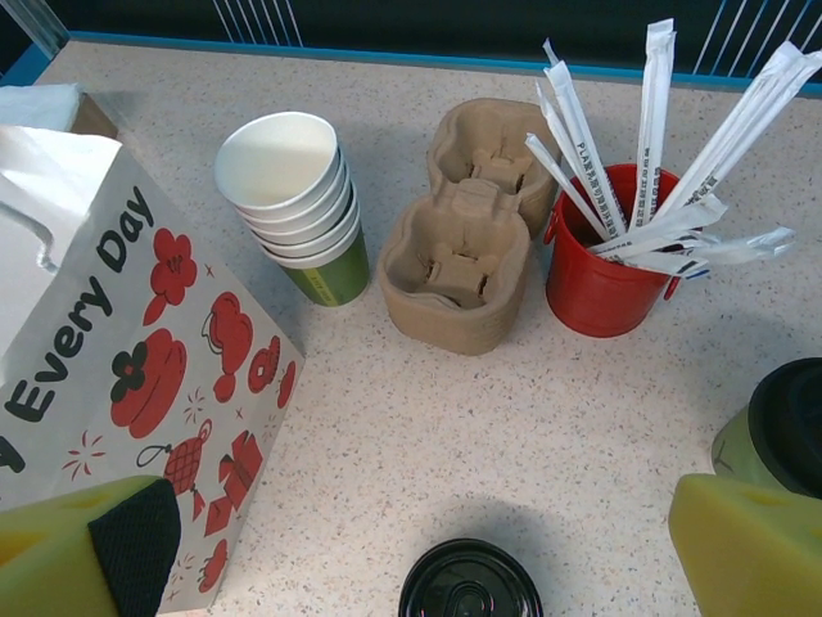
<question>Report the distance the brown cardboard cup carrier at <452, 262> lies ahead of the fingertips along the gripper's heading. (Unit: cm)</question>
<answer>Close to 32.2 cm.</answer>
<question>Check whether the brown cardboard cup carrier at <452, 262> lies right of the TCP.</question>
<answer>yes</answer>
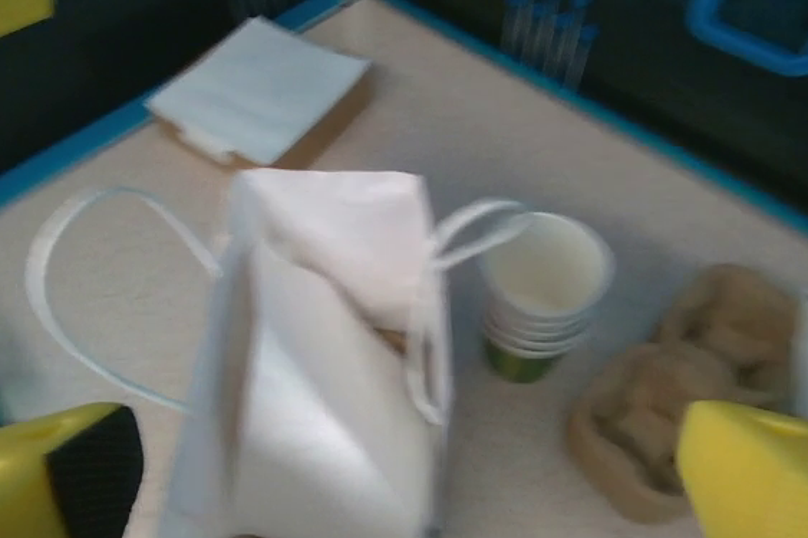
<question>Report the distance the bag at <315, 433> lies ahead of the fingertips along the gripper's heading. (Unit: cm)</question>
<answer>Close to 16.0 cm.</answer>
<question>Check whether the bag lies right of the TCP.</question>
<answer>no</answer>
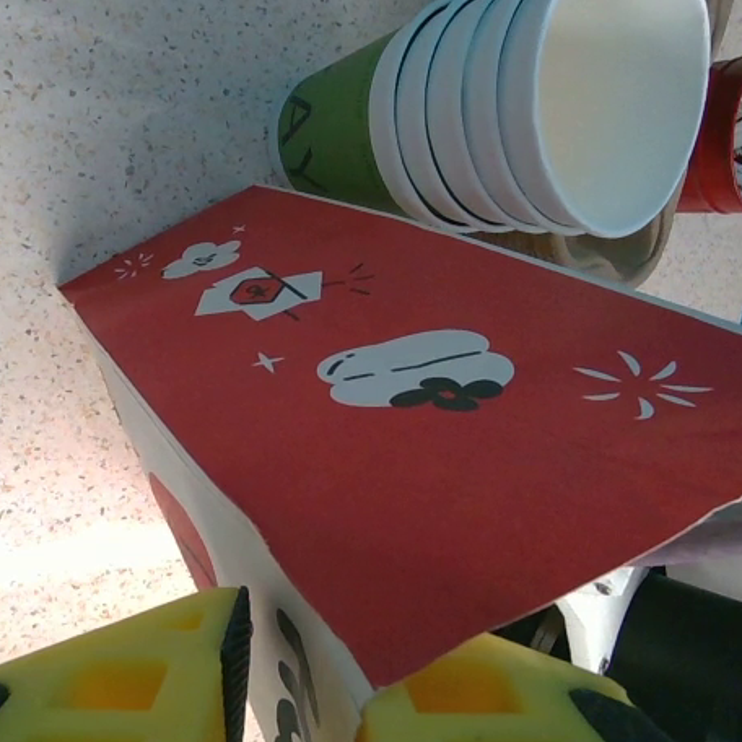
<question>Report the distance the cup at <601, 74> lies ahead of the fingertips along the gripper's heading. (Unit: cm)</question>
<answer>Close to 17.4 cm.</answer>
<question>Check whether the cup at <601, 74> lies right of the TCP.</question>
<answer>yes</answer>
